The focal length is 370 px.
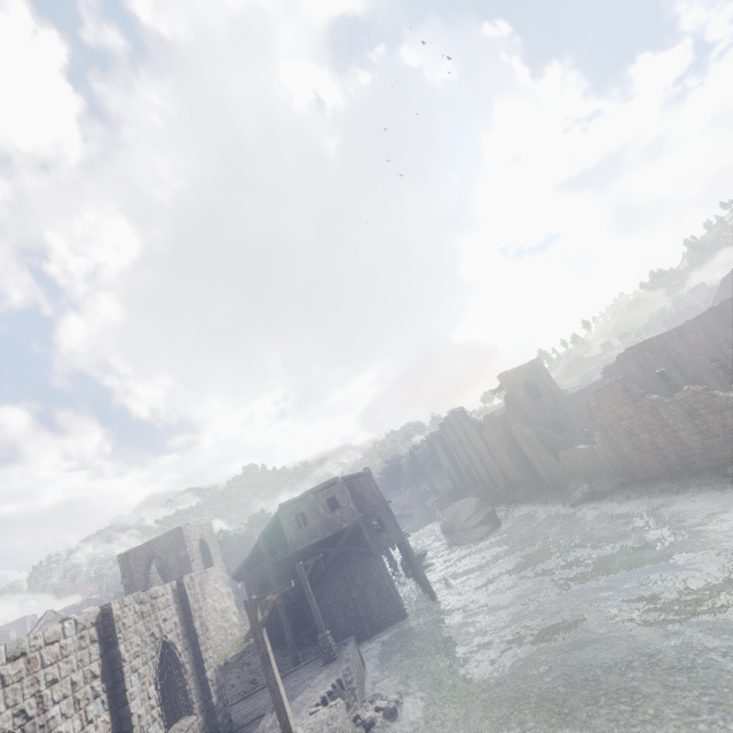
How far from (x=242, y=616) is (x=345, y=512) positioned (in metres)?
29.2

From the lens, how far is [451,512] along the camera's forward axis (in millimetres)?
46031

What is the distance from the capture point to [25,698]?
9.12m

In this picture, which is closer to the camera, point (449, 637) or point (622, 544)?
point (449, 637)

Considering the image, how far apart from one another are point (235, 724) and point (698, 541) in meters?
22.6

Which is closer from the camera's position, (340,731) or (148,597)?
(340,731)

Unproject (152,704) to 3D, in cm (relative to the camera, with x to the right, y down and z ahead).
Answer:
(-719, 1140, 1234)

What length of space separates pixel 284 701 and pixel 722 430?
25137mm

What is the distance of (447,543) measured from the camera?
4344cm

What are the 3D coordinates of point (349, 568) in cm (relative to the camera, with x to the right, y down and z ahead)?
(-114, 1393, 2525)

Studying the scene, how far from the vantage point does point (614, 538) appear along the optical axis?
22.1 metres

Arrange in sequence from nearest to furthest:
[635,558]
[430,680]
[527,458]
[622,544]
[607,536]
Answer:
[430,680] → [635,558] → [622,544] → [607,536] → [527,458]

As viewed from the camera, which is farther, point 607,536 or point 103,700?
point 607,536

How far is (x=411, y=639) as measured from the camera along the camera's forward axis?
21406mm

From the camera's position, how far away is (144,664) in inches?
502

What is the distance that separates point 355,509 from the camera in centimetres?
2492

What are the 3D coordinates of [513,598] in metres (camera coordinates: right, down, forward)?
(8.34, 13.15, 20.78)

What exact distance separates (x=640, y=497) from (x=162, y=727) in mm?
28455

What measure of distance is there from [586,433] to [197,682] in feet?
114

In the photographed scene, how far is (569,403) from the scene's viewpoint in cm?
4581

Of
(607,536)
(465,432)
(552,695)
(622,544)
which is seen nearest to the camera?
(552,695)

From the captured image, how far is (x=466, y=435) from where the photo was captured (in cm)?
5422

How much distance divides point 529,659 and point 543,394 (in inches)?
1446
